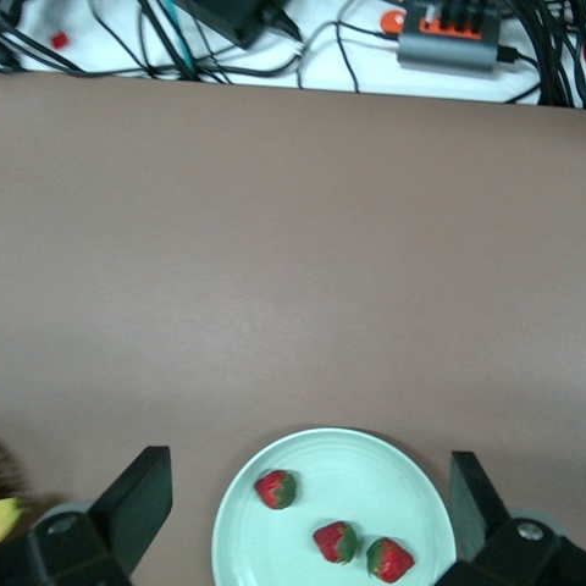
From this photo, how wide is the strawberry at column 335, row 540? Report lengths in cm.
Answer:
Approximately 3.1 centimetres
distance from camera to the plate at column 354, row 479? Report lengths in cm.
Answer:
Approximately 40.9 centimetres
